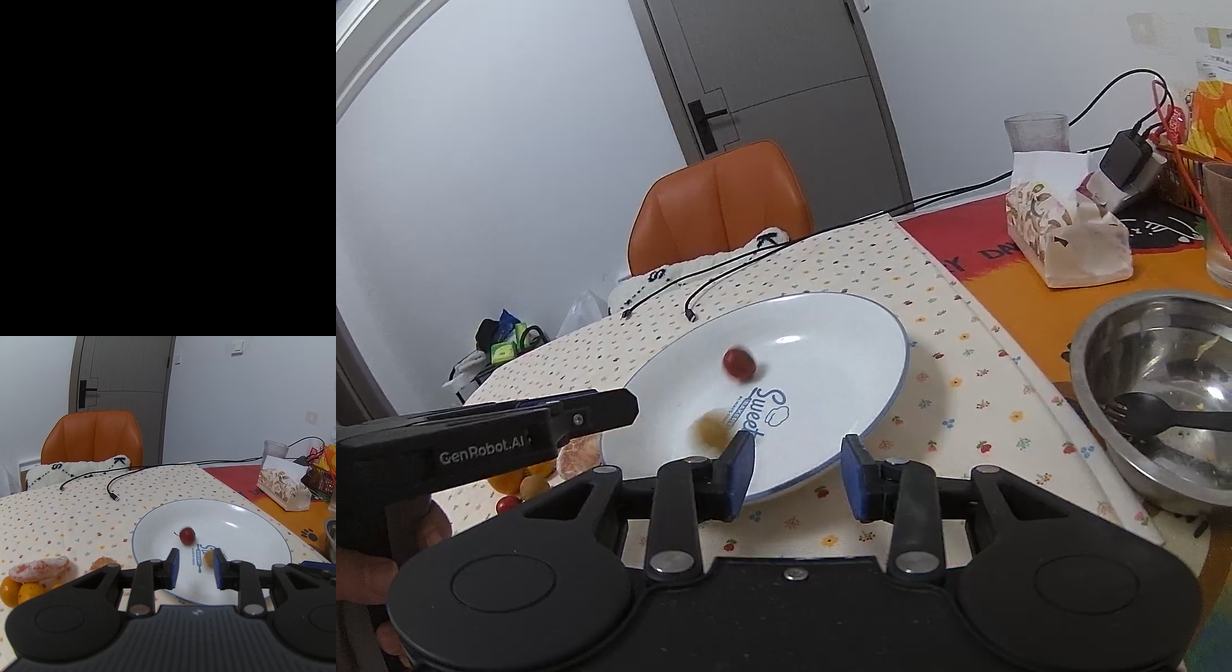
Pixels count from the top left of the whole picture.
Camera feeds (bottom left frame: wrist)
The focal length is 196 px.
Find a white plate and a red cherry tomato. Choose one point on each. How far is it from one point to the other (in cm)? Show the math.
White plate: pixel (251, 530), depth ≈ 29.7 cm
Red cherry tomato: pixel (187, 535), depth ≈ 26.8 cm
Difference across the image ≈ 10.0 cm
Depth difference = 29.7 - 26.8 = 2.9 cm
Distance = sqrt(difference across the image^2 + depth difference^2) = sqrt(10.0^2 + 2.9^2) = 10.4 cm
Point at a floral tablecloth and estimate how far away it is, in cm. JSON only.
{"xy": [68, 515], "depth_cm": 30.1}
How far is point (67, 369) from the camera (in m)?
0.96
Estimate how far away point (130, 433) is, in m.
0.73
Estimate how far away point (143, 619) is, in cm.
5.4
